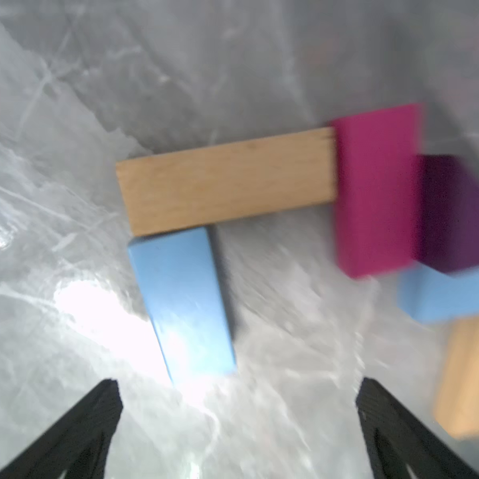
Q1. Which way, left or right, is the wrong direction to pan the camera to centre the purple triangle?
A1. left

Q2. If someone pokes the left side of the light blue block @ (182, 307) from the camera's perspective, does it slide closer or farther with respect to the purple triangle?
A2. closer

